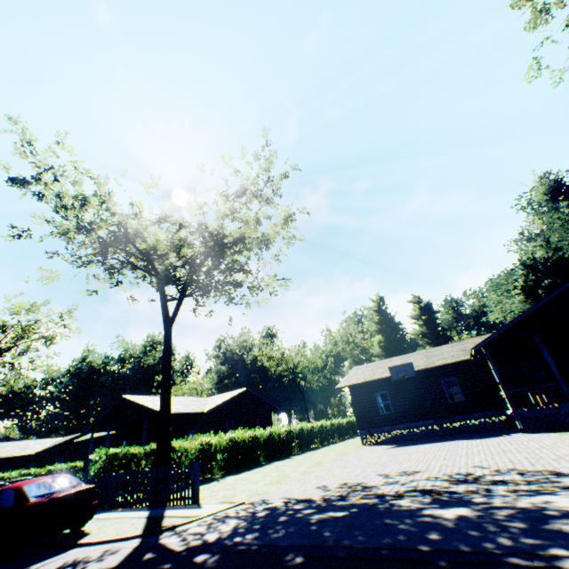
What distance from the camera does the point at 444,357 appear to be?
70.8 ft

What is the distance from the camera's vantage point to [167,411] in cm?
1471

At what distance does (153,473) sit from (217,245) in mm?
10907

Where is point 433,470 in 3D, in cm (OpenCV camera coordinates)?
(489, 611, 934)

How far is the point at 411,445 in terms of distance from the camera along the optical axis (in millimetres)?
17109

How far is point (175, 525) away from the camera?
7.39 metres

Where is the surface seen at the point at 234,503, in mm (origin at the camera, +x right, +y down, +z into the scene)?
(-1559, 6800, 8828)

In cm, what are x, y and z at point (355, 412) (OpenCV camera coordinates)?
(580, 1054, 2334)

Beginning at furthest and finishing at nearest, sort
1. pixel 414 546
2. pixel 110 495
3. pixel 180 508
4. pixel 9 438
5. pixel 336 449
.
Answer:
pixel 9 438, pixel 336 449, pixel 110 495, pixel 180 508, pixel 414 546

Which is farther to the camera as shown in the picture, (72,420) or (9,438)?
(72,420)

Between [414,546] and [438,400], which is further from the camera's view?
[438,400]

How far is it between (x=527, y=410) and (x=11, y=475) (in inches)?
2108

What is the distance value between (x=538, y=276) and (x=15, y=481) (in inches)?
2164

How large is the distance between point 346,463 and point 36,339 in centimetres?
4187

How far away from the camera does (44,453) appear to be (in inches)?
1741

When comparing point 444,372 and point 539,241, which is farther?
point 539,241

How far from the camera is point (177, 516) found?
27.0 feet

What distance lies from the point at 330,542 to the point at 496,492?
13.3 ft

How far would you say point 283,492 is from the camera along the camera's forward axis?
9.70 metres

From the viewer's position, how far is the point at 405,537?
14.9ft

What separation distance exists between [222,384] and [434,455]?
73602 millimetres

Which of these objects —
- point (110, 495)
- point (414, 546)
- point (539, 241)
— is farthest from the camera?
point (539, 241)

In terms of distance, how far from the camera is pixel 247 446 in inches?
849
